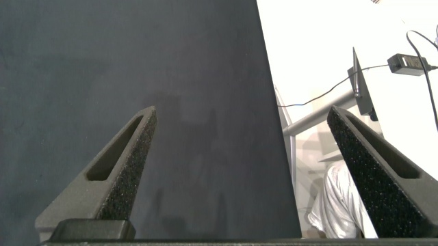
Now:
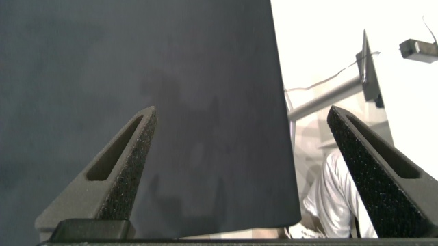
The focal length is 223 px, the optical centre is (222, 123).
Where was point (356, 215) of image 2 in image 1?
[362, 229]
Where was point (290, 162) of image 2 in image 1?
[288, 180]
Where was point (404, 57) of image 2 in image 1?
[392, 71]
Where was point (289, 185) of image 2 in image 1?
[288, 203]
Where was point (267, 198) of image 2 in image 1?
[267, 217]
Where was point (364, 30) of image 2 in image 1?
[353, 48]
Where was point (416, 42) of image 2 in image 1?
[403, 56]
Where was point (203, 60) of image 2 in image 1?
[200, 86]
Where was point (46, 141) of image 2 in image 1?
[54, 171]
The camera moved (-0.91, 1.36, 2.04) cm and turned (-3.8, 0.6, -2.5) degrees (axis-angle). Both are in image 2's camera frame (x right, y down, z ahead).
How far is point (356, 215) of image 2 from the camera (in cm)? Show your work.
Match in image 1: (362, 229)
Lens distortion: small
Without the rotation = (362, 229) rotated by (3.8, -0.6, 2.5) degrees = (350, 216)
Disparity in x = 350 − 356 = -6 px, too small to triangulate
Depth ≈ 76.3 cm
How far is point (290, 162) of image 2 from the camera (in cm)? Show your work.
Match in image 1: (288, 180)
Lens distortion: small
Without the rotation = (288, 180) rotated by (3.8, -0.6, 2.5) degrees = (282, 167)
Disparity in x = 282 − 290 = -8 px, too small to triangulate
Depth ≈ 41.2 cm
